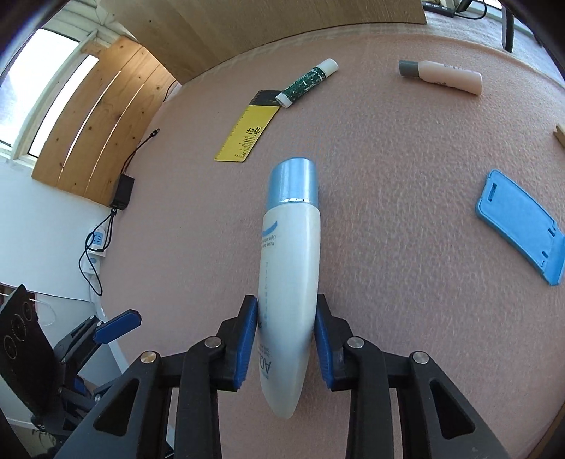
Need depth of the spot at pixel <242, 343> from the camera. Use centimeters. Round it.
8

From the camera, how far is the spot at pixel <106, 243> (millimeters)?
387

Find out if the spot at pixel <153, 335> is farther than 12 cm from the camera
Yes.

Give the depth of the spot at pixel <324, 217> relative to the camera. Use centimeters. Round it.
13

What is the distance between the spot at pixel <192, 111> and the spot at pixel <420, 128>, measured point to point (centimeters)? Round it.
34

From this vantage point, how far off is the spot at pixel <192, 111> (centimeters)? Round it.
29

